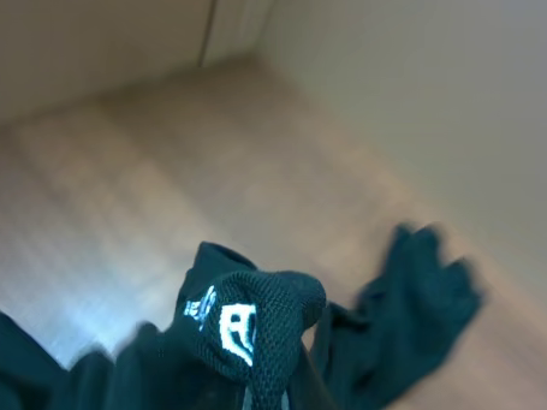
Q: How much distance separates the camera from pixel (373,403)?
(A) 32.4cm
(B) 18.2cm
A: (A) 32.4cm
Q: Could you check if pixel (273,70) is closer to the camera than 130cm?
(A) Yes
(B) No
A: (A) Yes
Q: Find out if pixel (219,122) is farther than 100cm from the camera
(A) No
(B) Yes
A: (A) No
